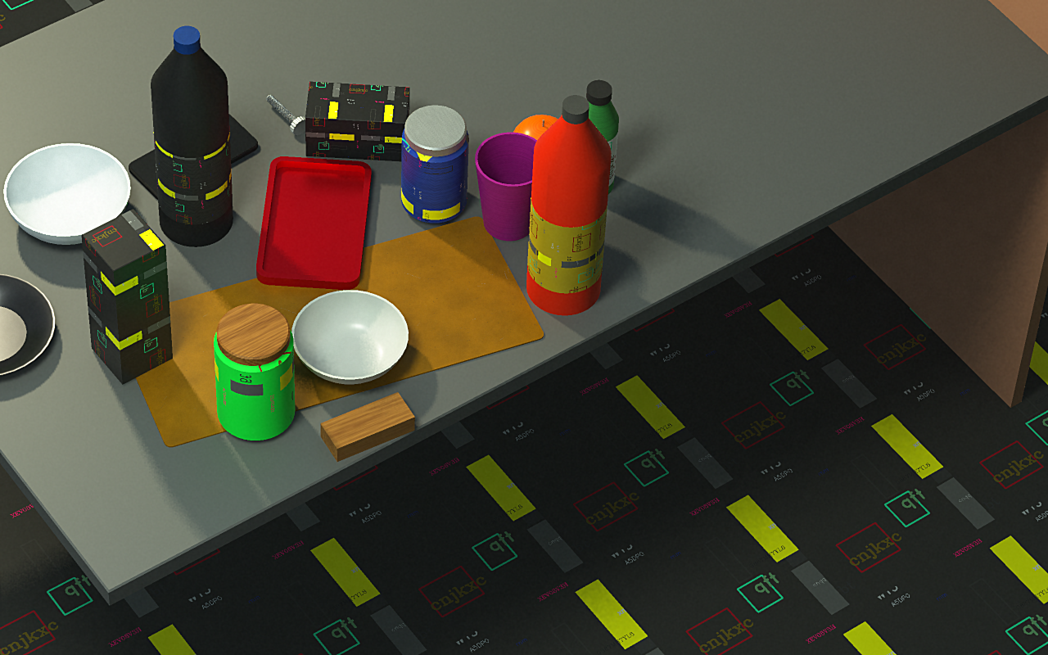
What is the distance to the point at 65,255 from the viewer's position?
417.7 cm

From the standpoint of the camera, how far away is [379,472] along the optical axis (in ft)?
15.735

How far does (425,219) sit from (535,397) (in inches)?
28.45

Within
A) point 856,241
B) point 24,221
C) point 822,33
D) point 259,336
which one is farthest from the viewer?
point 856,241

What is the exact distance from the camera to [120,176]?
165.82 inches

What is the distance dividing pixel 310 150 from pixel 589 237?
42.4 cm

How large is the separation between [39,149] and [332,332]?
433 mm

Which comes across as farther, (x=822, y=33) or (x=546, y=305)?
(x=822, y=33)

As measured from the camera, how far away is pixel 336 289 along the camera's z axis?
4155 mm

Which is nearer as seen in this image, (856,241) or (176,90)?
(176,90)

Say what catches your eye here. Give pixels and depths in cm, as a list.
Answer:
- jar (435, 164): 414.1 cm
- bowl (66, 191): 423.6 cm

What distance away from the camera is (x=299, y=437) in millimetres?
4013

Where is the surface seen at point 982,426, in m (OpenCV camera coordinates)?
(0.633, 0.138, 4.885)

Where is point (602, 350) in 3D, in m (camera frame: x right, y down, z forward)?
(0.110, 0.033, 4.949)

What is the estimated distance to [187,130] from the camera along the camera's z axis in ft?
13.254

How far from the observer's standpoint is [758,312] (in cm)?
500.5

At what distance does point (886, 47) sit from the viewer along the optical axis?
4450mm

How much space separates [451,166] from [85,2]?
1.372 metres
